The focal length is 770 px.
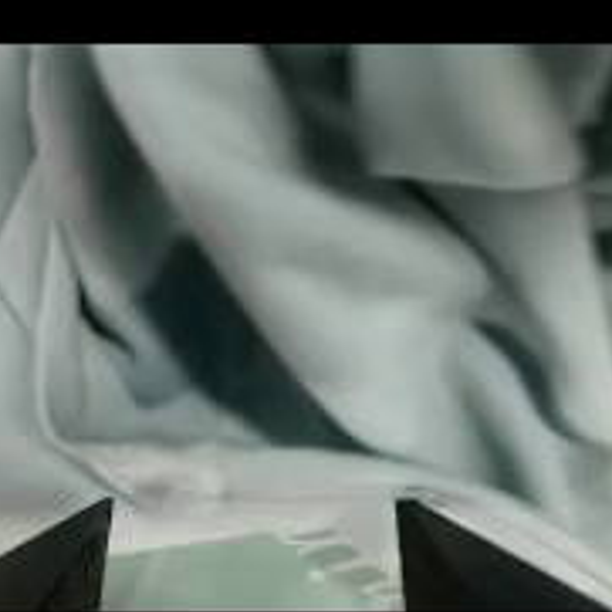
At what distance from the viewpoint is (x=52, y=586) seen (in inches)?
5.57

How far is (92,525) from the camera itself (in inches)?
6.62

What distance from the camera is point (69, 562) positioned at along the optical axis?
15.0 centimetres

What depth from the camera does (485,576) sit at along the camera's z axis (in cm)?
14.7

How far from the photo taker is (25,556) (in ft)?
0.480

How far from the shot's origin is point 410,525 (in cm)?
18.2

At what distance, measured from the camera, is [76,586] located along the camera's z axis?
15.7 cm

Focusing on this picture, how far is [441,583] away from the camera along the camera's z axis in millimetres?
164

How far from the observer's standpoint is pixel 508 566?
15.2 cm
